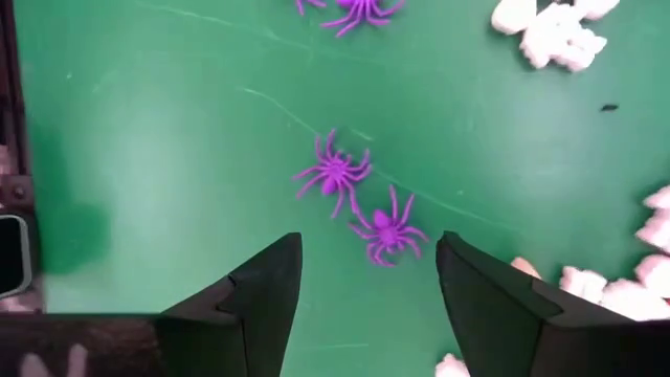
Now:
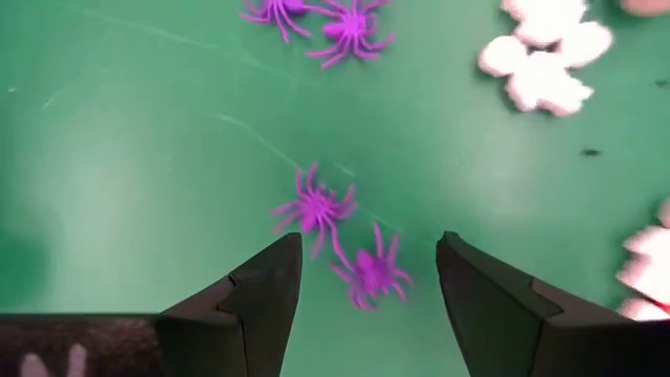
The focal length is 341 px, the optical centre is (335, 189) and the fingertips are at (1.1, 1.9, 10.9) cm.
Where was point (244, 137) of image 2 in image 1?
[268, 109]
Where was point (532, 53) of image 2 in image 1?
[546, 7]
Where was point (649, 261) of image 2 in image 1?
[668, 216]
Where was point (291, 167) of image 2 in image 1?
[311, 133]
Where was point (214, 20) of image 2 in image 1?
out of view
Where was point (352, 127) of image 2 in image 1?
[367, 93]
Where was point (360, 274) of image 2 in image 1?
[377, 232]
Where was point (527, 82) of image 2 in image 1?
[538, 38]
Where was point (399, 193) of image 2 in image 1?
[413, 155]
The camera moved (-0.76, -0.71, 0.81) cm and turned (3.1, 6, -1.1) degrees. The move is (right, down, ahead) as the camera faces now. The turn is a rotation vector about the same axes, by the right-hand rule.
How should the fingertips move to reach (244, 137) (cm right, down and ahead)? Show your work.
Same point in image 1: (268, 109)
Lens distortion: small
With the camera's turn undone = (268, 109) rotated by (-3.1, -6, 1.1) degrees = (232, 125)
Parallax in x = 232 - 244 = -12 px
Pixels from centre = 232 - 335 = -103 px
Depth = (focal length * move right - pixels from centre * move ahead) / parallax = (341 * (-0.76) - (-103) * 0.81) / (-12) = (-259.16 - (-83.43)) / (-12) = -175.73 / (-12) = 14.6 cm
Right of the camera = (x - centre x) * depth / focal length = (244 - 335) * 14.6 / 341 = -3.9 cm
Down from the camera = (y - centre y) * depth / focal length = (137 - 189) * 14.6 / 341 = -2.2 cm
From the fingertips = (right, down, depth) - fingertips = (-3.9, -2.2, 14.6) - (1.1, 1.9, 10.9) = (-5.0, -4.1, 3.7) cm
Is that point where the fingertips would close? no
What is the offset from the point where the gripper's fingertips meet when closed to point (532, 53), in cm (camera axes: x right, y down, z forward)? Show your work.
Same point in image 1: (546, 7)
Lens distortion: small
With the camera's turn undone = (546, 7) rotated by (-3.1, -6, 1.1) degrees = (498, 43)
Parallax in x = 498 - 532 = -34 px
Pixels from centre = 498 - 335 = 163 px
Depth = (focal length * move right - pixels from centre * move ahead) / parallax = (341 * (-0.76) - 163 * 0.81) / (-34) = (-259.16 - 132.03) / (-34) = -391.19 / (-34) = 11.5 cm
Right of the camera = (x - centre x) * depth / focal length = (532 - 335) * 11.5 / 341 = 6.6 cm
Down from the camera = (y - centre y) * depth / focal length = (53 - 189) * 11.5 / 341 = -4.6 cm
From the fingertips = (right, down, depth) - fingertips = (6.6, -4.6, 11.5) - (1.1, 1.9, 10.9) = (5.5, -6.5, 0.6) cm
Is that point where the fingertips would close? no
